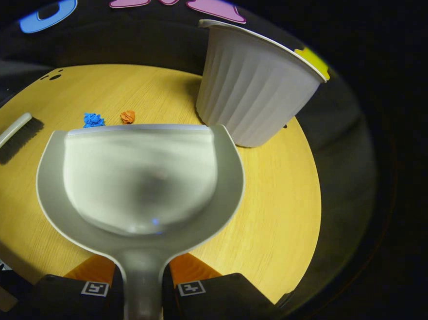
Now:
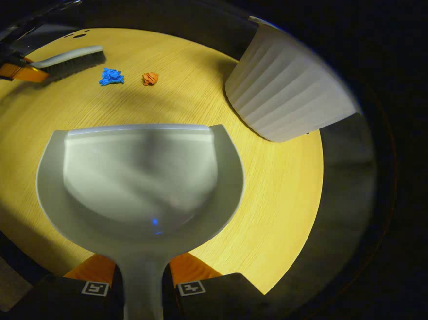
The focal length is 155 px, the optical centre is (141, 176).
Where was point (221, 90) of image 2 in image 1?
[194, 113]
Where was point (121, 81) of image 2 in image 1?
[102, 124]
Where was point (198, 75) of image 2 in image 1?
[170, 104]
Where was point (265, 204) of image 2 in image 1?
[263, 206]
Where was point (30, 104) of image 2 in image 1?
[24, 154]
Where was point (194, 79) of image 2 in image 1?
[166, 108]
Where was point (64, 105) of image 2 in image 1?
hidden
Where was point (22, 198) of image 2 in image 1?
[33, 243]
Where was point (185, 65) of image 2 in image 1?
[156, 96]
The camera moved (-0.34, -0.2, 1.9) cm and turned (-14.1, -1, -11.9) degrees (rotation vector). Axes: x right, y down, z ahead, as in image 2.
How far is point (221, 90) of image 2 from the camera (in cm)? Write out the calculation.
Same point in image 1: (194, 113)
Lens distortion: too large to triangulate
Depth ≈ 23.1 cm
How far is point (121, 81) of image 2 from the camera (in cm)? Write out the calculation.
Same point in image 1: (102, 124)
Lens distortion: too large to triangulate
Depth ≈ 22.1 cm
